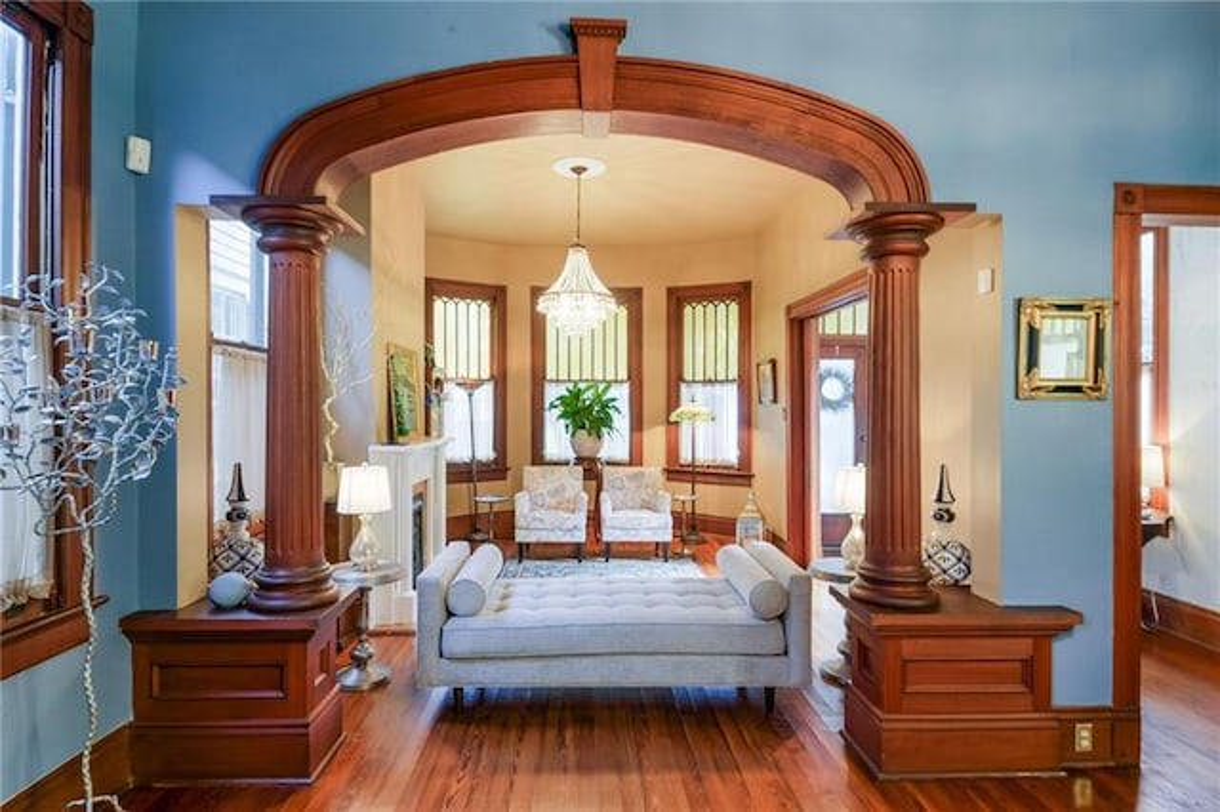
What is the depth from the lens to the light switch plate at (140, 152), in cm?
275.0
